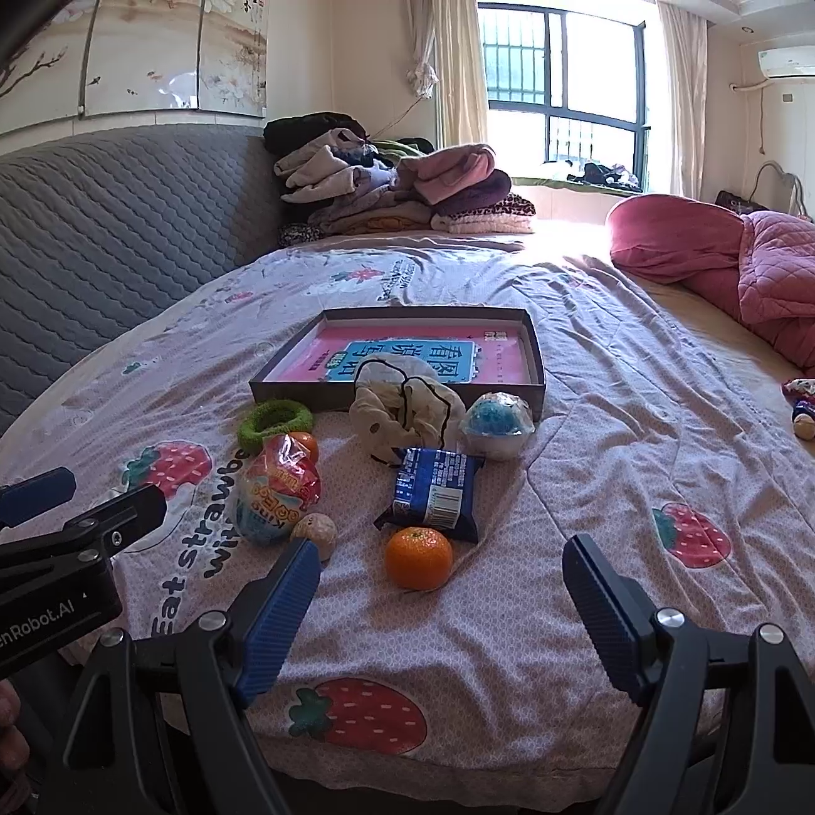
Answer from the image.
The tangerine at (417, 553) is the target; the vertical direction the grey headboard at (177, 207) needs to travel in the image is down.
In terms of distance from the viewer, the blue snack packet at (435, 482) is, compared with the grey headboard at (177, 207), closer.
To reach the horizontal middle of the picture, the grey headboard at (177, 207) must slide right.
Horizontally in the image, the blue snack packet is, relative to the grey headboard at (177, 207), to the right.
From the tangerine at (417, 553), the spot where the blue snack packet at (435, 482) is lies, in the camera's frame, 0.9 cm to the right, 3.6 cm up and 4.4 cm forward.
